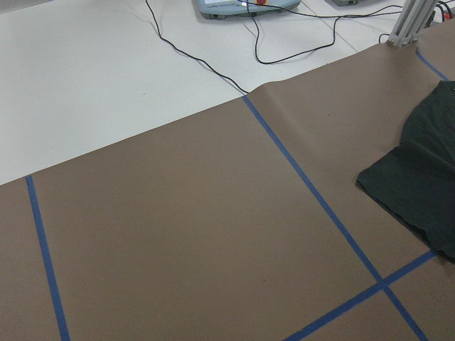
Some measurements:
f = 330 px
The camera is 47 centimeters above the table.
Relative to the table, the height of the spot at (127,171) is 0 centimeters.
